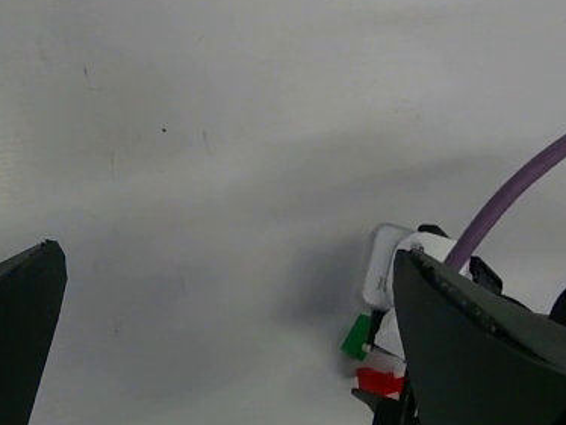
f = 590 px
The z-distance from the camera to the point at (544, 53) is 0.547 meters.
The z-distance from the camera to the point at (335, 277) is 0.439 meters.
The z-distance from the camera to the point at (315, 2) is 0.434 meters.
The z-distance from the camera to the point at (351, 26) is 0.448 meters.
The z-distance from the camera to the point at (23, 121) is 0.339 meters.
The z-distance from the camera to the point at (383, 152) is 0.461 meters.
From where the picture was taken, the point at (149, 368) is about 0.374 meters away.
